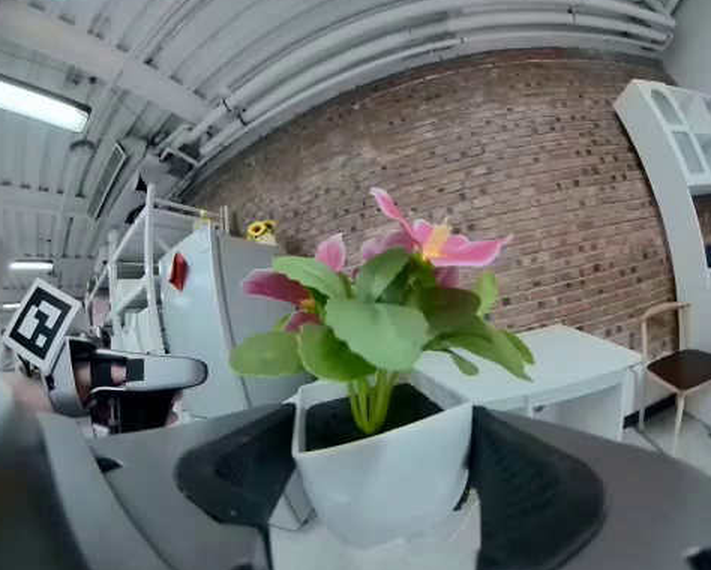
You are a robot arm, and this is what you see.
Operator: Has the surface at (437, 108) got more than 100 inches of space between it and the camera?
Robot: No.
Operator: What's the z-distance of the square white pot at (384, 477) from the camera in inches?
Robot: ~2.4 inches.
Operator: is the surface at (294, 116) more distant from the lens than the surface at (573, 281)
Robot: Yes.
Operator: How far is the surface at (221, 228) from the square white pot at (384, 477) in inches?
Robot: ~78.6 inches.
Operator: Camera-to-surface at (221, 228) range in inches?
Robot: ~65.8 inches.
